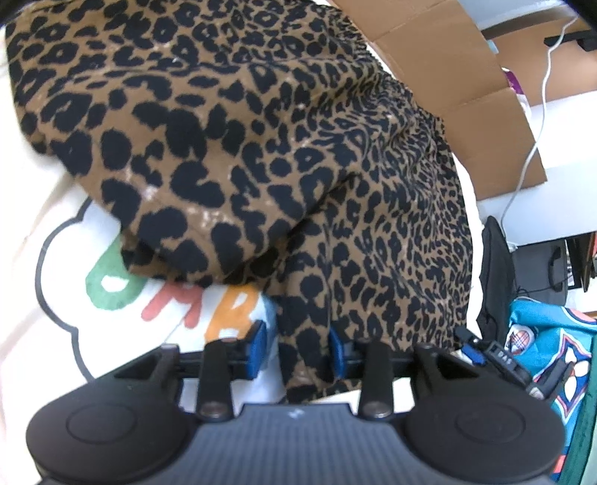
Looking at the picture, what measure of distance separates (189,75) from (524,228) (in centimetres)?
73.3

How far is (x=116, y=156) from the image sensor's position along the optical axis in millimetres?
94

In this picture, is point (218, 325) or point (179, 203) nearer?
point (179, 203)

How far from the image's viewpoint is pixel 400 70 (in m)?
0.427

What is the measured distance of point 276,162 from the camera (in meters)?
0.155

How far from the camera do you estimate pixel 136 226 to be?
9.5cm

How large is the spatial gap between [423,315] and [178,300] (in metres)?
0.212

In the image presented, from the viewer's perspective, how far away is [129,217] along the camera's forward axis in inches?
3.72

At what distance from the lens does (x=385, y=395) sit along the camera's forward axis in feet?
0.206

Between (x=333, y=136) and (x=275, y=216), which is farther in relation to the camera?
(x=333, y=136)

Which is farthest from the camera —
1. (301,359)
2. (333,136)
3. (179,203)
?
(333,136)

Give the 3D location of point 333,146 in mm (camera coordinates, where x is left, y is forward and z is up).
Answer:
(-26, 178, 81)

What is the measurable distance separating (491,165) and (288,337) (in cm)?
59.4

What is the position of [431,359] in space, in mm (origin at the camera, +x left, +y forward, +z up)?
(-44, 79, -32)

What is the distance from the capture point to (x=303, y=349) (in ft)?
0.447

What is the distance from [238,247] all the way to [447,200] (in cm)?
36.4

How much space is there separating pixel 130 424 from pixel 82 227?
0.320ft

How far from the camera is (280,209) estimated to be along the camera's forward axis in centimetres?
13.9

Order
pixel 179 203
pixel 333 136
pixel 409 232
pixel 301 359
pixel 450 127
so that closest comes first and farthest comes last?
pixel 179 203
pixel 301 359
pixel 333 136
pixel 409 232
pixel 450 127

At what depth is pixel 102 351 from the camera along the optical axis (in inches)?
3.85

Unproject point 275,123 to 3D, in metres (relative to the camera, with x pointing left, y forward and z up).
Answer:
(0.013, 0.154, 0.085)

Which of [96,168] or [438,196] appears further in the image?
[438,196]

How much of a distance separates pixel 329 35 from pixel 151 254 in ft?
0.948
